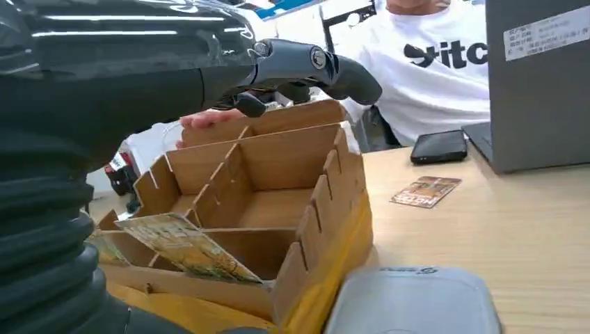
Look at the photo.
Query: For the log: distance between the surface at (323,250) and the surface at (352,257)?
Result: Estimated: 50 millimeters.
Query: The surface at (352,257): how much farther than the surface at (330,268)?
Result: I'd say 35 millimeters.
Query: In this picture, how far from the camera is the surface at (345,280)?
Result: Close to 189 millimeters.
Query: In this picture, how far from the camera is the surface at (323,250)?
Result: Estimated at 171 millimeters.
